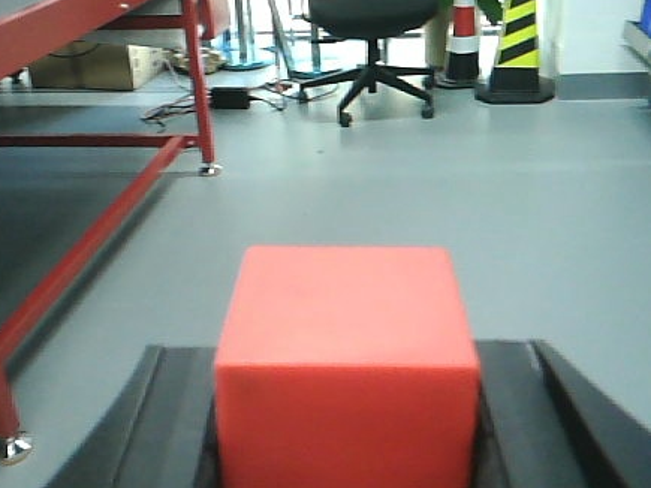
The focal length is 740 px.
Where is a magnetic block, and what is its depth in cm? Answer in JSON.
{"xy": [347, 366], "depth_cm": 10.6}
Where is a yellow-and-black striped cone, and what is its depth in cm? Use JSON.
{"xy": [514, 77], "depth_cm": 324.5}
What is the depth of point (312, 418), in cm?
10.8
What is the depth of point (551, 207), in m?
2.300
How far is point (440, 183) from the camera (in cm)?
251.5
